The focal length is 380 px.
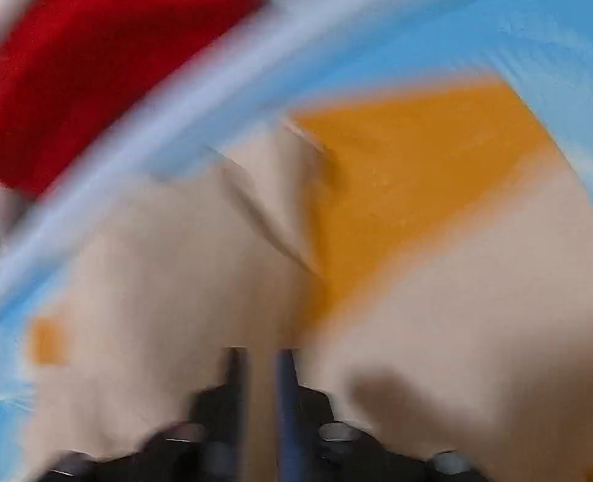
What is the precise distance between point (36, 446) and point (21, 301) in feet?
1.129

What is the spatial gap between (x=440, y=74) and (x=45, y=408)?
53.6 cm

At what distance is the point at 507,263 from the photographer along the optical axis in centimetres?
19.4

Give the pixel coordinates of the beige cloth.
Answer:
[164, 273]

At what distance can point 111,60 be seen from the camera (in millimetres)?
459

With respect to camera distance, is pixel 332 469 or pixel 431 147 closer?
pixel 332 469

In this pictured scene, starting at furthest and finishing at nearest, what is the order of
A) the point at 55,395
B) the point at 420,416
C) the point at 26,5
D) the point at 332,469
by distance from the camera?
the point at 26,5 > the point at 55,395 > the point at 420,416 > the point at 332,469

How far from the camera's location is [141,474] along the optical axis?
6.3cm

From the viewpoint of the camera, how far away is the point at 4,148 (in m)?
0.494

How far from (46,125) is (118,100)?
0.137 metres

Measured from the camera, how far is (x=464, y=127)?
25.0 cm

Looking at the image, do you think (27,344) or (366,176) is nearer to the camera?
(366,176)

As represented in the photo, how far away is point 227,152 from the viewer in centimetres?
27.9

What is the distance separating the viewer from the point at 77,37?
1.332ft

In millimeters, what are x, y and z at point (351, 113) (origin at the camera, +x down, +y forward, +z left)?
(-109, 308, -49)

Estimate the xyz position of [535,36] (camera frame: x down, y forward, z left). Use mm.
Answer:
(-190, 260, -228)

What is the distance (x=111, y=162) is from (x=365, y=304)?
1.491ft

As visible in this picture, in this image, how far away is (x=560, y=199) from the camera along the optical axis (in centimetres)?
19.1
